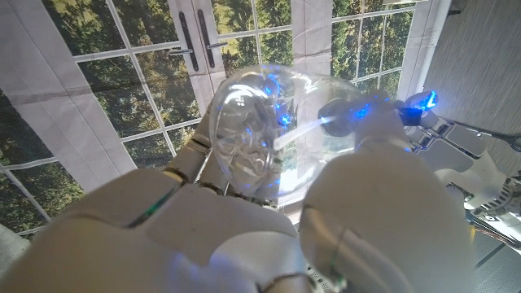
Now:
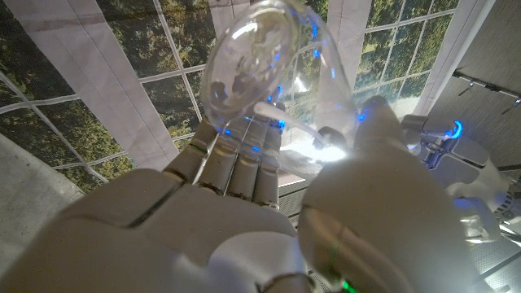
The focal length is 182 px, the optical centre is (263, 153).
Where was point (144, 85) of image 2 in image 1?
[125, 143]
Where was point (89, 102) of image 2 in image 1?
[67, 163]
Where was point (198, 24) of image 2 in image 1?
[178, 89]
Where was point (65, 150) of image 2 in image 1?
[34, 213]
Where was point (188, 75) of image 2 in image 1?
[169, 132]
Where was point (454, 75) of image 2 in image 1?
hidden
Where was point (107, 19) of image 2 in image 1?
[93, 90]
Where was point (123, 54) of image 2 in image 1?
[106, 118]
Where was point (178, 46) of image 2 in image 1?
[160, 108]
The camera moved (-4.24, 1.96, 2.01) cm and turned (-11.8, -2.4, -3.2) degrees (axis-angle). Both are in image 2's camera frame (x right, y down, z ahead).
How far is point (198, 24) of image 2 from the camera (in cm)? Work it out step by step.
In image 1: (178, 89)
Lens distortion: small, but non-square pixels can throw off triangulation
Estimated depth ≈ 45.9 cm
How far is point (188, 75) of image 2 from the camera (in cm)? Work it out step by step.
In image 1: (169, 132)
Lens distortion: small, but non-square pixels can throw off triangulation
Estimated depth ≈ 52.6 cm
